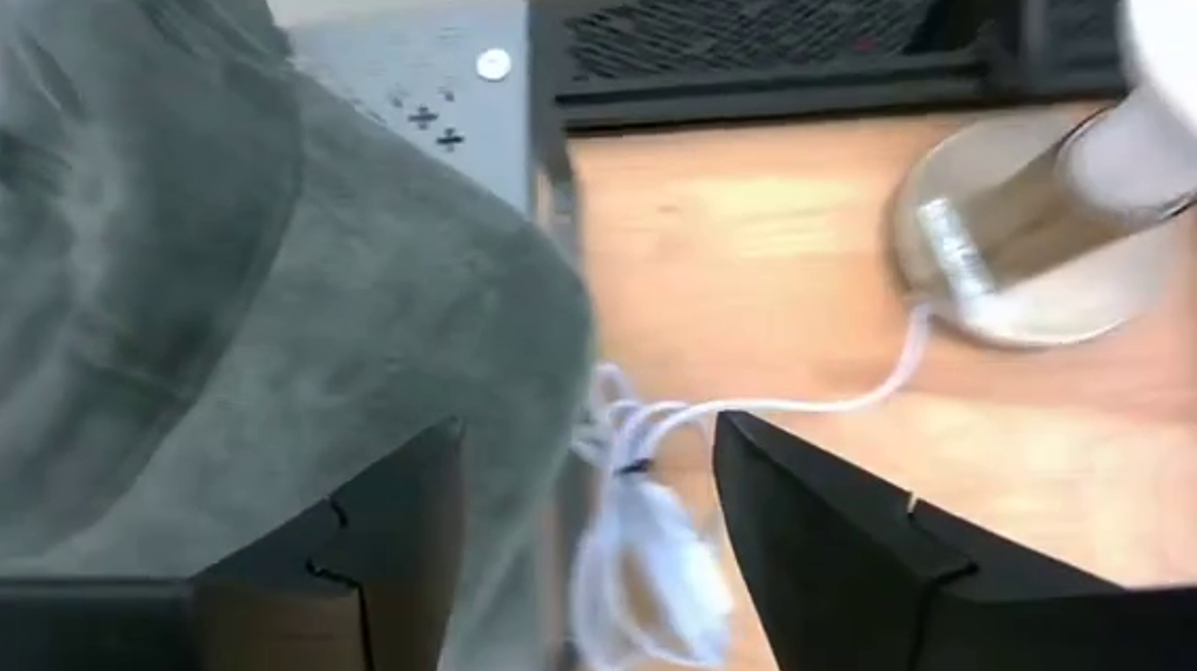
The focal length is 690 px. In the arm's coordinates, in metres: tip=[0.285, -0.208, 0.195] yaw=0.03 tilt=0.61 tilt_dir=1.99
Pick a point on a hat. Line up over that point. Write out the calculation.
Hat: at (165, 256)
Spot straight below the gripper: (665, 457)
Gap right in the picture ≈ -0.084 m
Gap up in the picture ≈ 0.037 m
Picture right, in the arm's axes = (cos(yaw), sin(yaw)) = (cos(0.03), sin(0.03)) = (1.000, 0.030)
Picture up, in the arm's axes = (-sin(yaw), cos(yaw)) = (-0.030, 1.000)
Move = gap right × picture right + gap up × picture up = -0.084 × (1.000, 0.030) + 0.037 × (-0.030, 1.000) = (-0.085, 0.034) m
Goal = tip + move = (0.285, -0.208) + (-0.085, 0.034) = (0.200, -0.174) m
Length of the move = √((-0.085)² + 0.034²) = 0.092 m
Lined up already (within 0.02 m)? 0.092 ≥ 0.02, so no
